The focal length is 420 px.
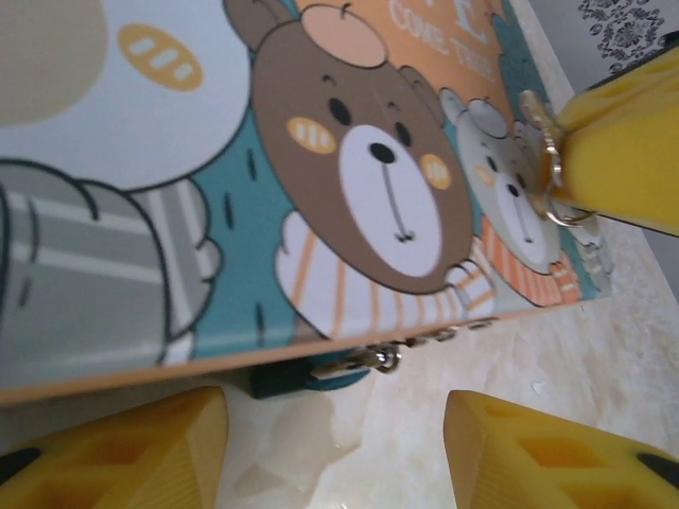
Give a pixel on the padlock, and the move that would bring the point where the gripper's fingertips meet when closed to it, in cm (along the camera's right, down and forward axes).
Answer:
(278, 379), offset (-1.5, -0.2, 1.6)

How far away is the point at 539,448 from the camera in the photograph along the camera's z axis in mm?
72

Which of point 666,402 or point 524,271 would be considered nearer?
point 524,271

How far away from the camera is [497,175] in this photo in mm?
96

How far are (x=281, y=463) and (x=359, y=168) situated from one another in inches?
3.61

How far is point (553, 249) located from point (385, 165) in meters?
0.058

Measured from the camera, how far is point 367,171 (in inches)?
2.57

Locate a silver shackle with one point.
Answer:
[373, 363]

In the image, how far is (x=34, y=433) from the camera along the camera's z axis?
0.279 feet

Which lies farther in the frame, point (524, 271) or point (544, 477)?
point (524, 271)

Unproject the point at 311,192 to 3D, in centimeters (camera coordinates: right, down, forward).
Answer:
(-0.3, -0.9, 5.6)

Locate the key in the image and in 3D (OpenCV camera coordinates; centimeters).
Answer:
[547, 133], at (4.9, -2.8, 9.3)

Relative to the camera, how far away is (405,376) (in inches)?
6.36

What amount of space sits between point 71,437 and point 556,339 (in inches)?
10.51

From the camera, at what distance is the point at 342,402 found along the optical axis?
138 millimetres

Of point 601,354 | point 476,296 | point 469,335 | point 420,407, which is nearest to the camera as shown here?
point 476,296

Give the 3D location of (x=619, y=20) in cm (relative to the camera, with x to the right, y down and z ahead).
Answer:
(37.8, -31.3, 54.4)

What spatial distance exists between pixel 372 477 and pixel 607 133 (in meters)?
0.119

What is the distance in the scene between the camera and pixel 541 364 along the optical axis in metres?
0.237

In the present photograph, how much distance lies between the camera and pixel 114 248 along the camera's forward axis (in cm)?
3.8
